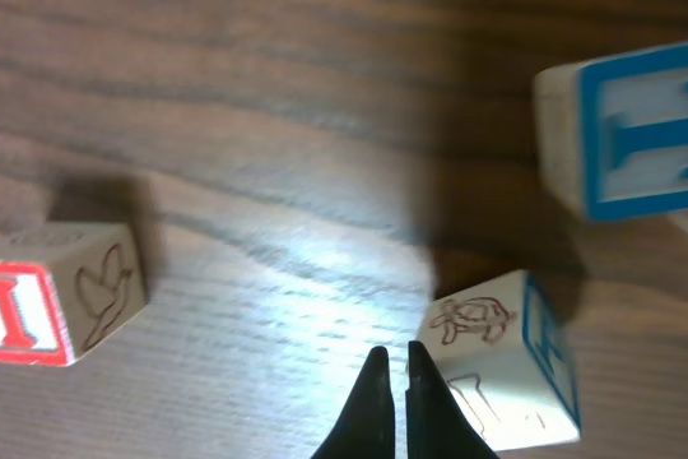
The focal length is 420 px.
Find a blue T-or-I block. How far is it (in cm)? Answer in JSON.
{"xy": [649, 112], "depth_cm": 7.4}
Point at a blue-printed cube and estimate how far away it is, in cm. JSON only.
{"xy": [489, 335], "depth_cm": 9.6}
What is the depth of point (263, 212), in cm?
12.1
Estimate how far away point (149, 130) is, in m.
0.117
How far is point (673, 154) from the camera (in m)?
0.076
